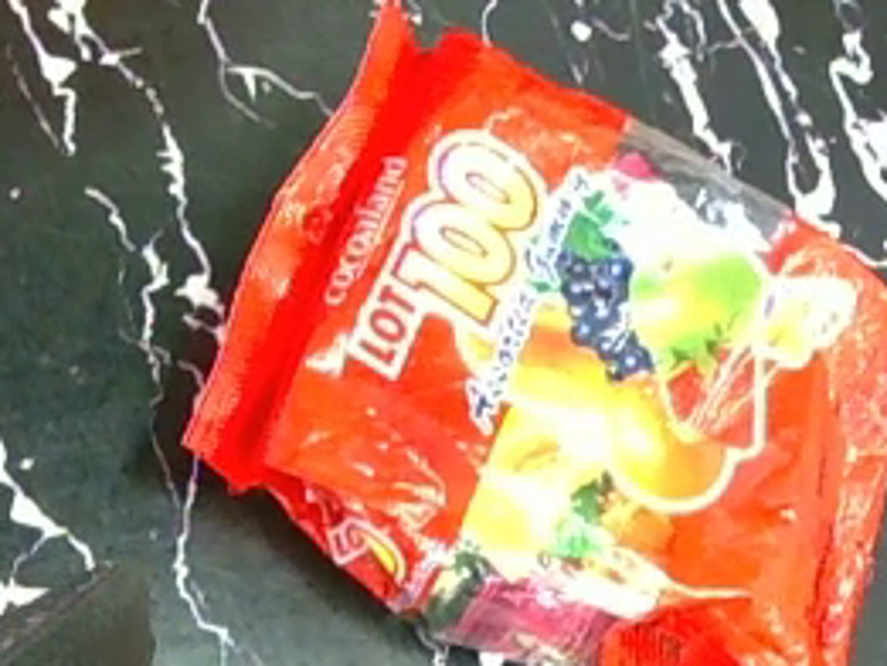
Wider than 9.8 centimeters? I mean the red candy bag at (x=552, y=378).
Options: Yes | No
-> Yes
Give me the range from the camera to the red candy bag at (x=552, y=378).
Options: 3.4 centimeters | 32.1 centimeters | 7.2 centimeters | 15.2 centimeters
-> 32.1 centimeters
